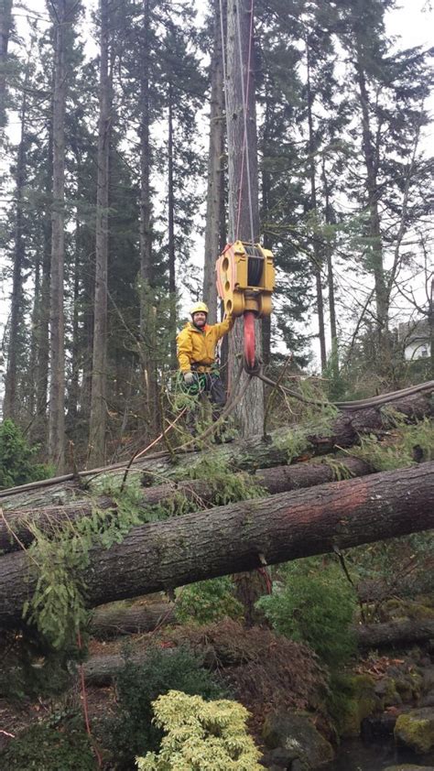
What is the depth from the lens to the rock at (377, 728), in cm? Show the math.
Opposite edges: (361, 726), (394, 726)
Real size across the view ≈ 30.5 cm
Size in pixels = 394 - 361 = 33 px
Focal length ≈ 590 px
Distance = focal length · real size / size in pixels = 590 · 30.5 / 33 = 545.3 cm
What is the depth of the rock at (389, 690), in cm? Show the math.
Opposite edges: (381, 678), (392, 706)
Real size across the view ≈ 28.9 cm
Size in pixels = √((392 - 381)² + (706 - 678)²) = 30 px
Distance = focal length · real size / size in pixels = 590 · 28.9 / 30 = 568.4 cm
